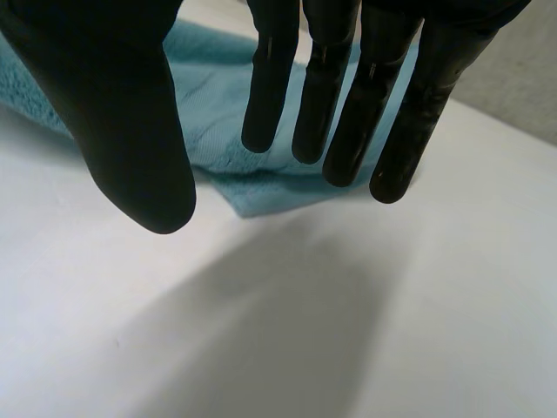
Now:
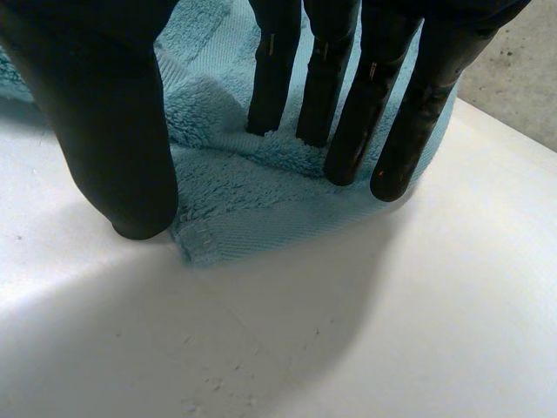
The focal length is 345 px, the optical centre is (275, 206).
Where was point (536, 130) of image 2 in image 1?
[495, 109]
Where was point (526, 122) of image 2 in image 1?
[486, 104]
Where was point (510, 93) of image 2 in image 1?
[471, 81]
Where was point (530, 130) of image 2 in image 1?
[490, 110]
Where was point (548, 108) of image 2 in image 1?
[502, 91]
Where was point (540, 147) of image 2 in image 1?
[497, 124]
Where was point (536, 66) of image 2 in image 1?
[488, 57]
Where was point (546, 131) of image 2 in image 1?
[503, 109]
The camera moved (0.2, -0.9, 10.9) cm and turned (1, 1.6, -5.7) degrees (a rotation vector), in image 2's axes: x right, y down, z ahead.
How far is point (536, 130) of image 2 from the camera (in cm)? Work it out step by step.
Same point in image 1: (495, 109)
Lens distortion: small
Without the rotation = (495, 109) rotated by (-1, -1.6, 5.7) degrees = (489, 138)
Shift in x = 489 − 536 = -47 px
Pixels from centre = 489 − 275 = 214 px
Depth = (focal length × move right − pixels from centre × move ahead) / shift = (345 × 0.2 − 214 × 10.9) / (-47) = (69 − 2332.6) / (-47) = -2263.6 / (-47) = 48.2 cm
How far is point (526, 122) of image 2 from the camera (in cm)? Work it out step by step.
Same point in image 1: (486, 104)
Lens distortion: small
Without the rotation = (486, 104) rotated by (-1, -1.6, 5.7) degrees = (481, 133)
Shift in x = 481 − 526 = -45 px
Pixels from centre = 481 − 275 = 206 px
Depth = (focal length × move right − pixels from centre × move ahead) / shift = (345 × 0.2 − 206 × 10.9) / (-45) = (69 − 2245.4) / (-45) = -2176.4 / (-45) = 48.4 cm
